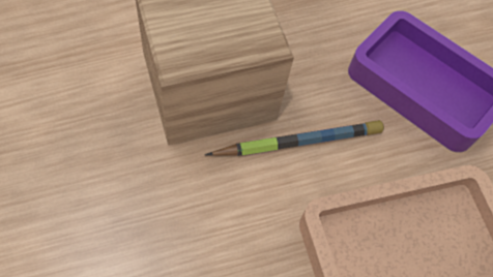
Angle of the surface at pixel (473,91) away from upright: 89 deg
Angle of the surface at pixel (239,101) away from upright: 0 deg
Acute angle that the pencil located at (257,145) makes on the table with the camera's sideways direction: 12 deg
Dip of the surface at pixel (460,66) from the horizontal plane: 89 deg
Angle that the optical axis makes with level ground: 63 deg
